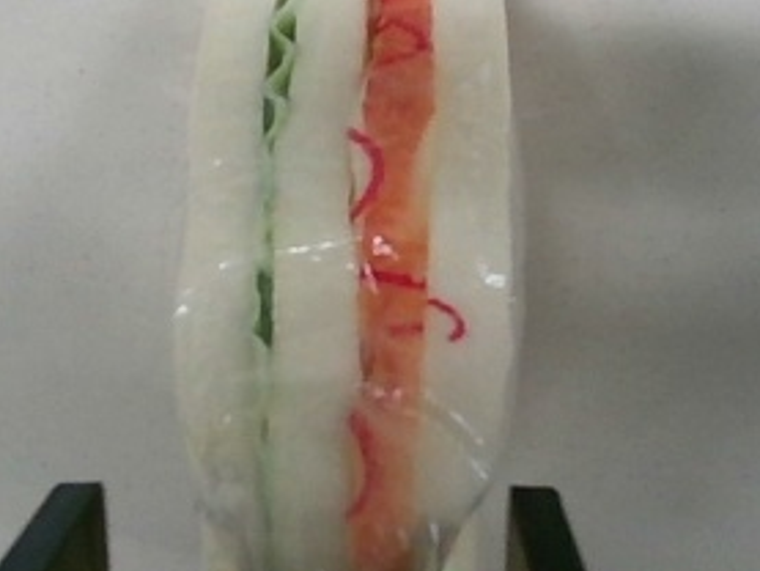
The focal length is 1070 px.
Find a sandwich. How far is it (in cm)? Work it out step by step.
Pixel: (352, 311)
Edge pixels: (176, 345), (517, 345)
Size in the image = 517 − 176 = 341 px
Real size ≈ 4.7 cm
Distance = focal length × real size ÷ size in the image = 1070 × 4.7 ÷ 341 = 14.7 cm
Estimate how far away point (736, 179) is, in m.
0.206
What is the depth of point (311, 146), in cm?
15.9
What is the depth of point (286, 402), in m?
0.144
